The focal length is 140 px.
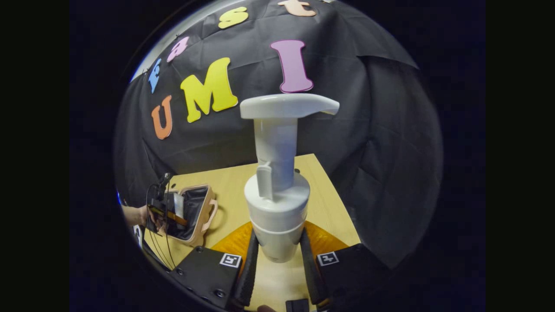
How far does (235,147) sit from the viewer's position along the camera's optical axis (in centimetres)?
73.5

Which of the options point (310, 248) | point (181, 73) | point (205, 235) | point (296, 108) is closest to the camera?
point (296, 108)

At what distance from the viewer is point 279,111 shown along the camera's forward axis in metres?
0.061

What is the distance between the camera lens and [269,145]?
75mm

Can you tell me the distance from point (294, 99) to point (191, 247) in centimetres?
53.6

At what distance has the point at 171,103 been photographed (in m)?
0.584

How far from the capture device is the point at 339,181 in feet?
2.975

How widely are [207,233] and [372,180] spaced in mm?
994

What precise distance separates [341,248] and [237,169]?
0.741 meters

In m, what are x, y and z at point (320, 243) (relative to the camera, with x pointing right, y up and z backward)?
(0.036, -0.082, -0.092)

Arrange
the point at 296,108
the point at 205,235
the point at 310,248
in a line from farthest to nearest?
the point at 205,235
the point at 310,248
the point at 296,108

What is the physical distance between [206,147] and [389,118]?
1.083m

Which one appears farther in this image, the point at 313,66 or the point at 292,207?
the point at 313,66

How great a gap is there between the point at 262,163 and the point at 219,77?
70.2 centimetres

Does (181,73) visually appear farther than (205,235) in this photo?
Yes

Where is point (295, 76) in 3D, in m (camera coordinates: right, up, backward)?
(0.077, 0.428, -0.515)

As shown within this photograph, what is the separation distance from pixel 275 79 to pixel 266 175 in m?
0.612

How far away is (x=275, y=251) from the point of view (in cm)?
11.0

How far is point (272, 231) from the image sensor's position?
0.292ft

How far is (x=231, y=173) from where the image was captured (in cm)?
72.7

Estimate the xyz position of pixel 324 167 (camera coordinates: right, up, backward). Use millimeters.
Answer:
(287, -63, -827)

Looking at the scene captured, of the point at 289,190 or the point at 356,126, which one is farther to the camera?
the point at 356,126

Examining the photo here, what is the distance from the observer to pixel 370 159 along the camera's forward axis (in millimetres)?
772
